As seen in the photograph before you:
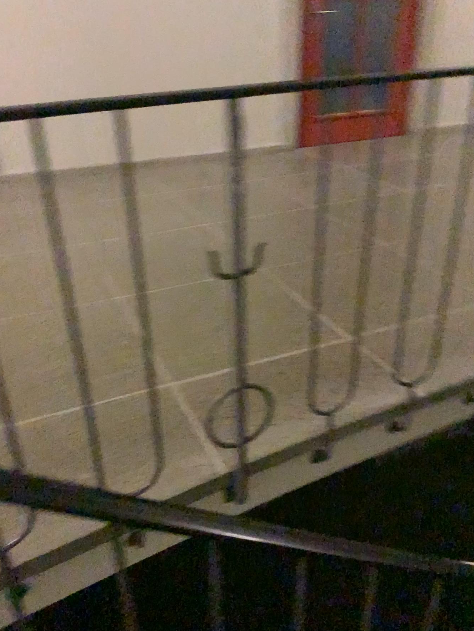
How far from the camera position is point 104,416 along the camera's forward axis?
1.63 meters

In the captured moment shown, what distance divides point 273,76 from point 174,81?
725 millimetres

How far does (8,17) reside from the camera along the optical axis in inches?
139

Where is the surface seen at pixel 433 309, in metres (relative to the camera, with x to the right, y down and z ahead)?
(0.76, -0.02, 2.19)

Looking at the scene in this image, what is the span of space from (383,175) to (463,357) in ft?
7.43

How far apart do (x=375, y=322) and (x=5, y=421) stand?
4.32 ft

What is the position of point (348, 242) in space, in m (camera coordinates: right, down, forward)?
(0.56, -0.37, 2.86)

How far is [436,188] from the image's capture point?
3.57 meters

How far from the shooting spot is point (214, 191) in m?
3.55

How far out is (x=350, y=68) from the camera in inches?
170

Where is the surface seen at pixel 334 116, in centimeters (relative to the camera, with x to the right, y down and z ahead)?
(78, -160, 456)

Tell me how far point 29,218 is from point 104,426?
7.48 feet

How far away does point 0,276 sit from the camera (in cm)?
265

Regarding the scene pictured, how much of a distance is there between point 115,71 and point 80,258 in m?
1.75

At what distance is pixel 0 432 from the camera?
1645 millimetres

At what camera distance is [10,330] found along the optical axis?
2168 mm

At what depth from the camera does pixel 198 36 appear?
3985 mm

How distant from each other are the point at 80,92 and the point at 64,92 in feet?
0.37
